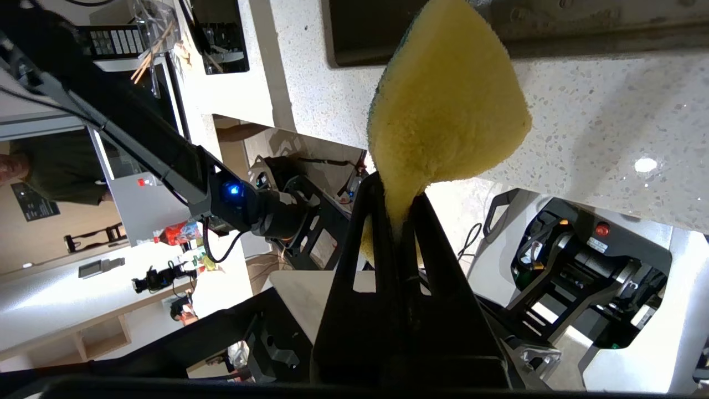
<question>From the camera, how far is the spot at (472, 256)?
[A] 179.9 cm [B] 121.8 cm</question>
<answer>B</answer>
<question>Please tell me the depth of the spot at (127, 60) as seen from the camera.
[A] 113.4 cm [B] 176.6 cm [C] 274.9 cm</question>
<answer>A</answer>
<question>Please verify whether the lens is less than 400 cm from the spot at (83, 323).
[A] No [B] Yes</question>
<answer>B</answer>
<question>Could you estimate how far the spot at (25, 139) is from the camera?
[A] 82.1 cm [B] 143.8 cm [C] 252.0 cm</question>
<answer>B</answer>
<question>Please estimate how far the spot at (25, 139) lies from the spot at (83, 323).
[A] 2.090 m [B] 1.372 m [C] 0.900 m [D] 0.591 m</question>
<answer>A</answer>
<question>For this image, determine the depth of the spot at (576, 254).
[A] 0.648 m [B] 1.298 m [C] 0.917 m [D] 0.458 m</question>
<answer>C</answer>
